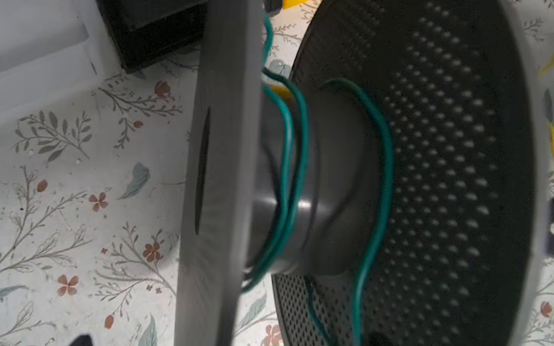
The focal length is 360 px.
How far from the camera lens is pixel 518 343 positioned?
0.288 ft

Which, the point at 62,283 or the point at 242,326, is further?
the point at 242,326

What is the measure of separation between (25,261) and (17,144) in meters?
0.07

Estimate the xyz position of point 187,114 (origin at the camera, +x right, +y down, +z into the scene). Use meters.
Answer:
(-0.068, -0.041, 0.257)

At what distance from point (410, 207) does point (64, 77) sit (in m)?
0.20

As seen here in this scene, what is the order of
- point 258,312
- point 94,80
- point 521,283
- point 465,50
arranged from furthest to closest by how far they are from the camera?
1. point 258,312
2. point 94,80
3. point 465,50
4. point 521,283

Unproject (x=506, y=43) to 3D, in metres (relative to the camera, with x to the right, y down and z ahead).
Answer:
(0.056, -0.031, 0.097)

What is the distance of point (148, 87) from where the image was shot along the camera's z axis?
9.85 inches

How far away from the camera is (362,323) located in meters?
0.14

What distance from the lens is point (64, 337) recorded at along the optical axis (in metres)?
0.22

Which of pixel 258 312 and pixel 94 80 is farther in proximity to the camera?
pixel 258 312

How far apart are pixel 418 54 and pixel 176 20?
0.15 m

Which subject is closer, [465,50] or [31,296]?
[465,50]

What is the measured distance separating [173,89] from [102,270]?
0.427 feet

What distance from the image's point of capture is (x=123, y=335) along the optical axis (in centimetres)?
23.4

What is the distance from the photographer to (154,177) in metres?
0.25

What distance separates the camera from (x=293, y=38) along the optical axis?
28.8 centimetres

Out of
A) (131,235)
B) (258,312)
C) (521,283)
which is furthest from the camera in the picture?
(258,312)

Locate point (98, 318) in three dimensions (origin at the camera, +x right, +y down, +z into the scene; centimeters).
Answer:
(-12.1, 9.1, 23.0)

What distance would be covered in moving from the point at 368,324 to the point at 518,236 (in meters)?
0.06

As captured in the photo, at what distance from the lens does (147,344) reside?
23.8 cm

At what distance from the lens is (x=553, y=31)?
1.208 ft

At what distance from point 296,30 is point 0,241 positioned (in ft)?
0.85
